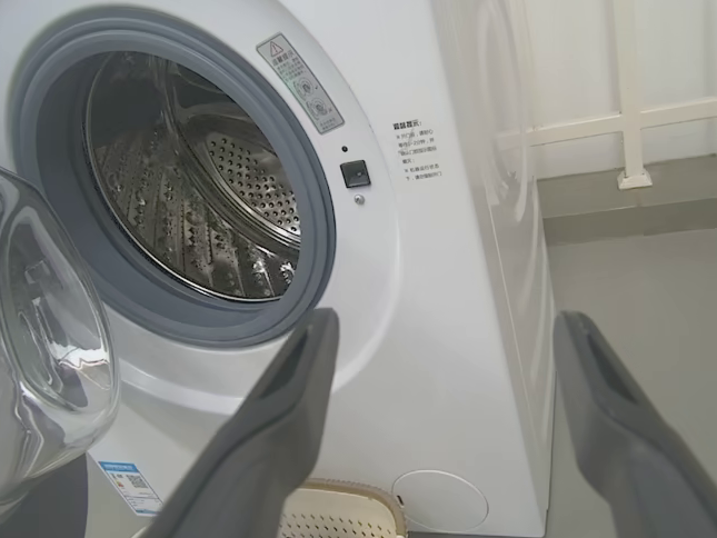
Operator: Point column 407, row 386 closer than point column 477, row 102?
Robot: no
